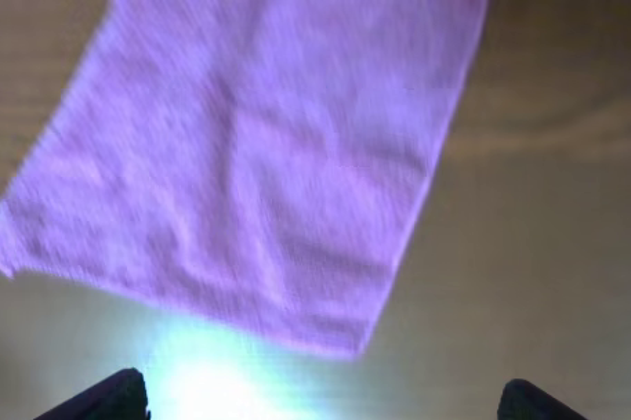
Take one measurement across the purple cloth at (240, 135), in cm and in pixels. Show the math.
True size ≈ 23.0 cm
Endpoints: (67, 92), (428, 183)
Apparent size = √((428 - 67)² + (183 - 92)²) = 372 px
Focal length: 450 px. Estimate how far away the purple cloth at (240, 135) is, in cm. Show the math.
Depth = focal length × true size / apparent size = 450 × 23.0 / 372 = 27.8 cm
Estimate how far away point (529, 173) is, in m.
0.27
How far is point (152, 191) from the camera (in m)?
0.28
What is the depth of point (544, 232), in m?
0.27
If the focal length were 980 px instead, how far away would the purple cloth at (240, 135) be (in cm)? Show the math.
Depth = focal length × true size / apparent size = 980 × 23.0 / 372 = 60.6 cm
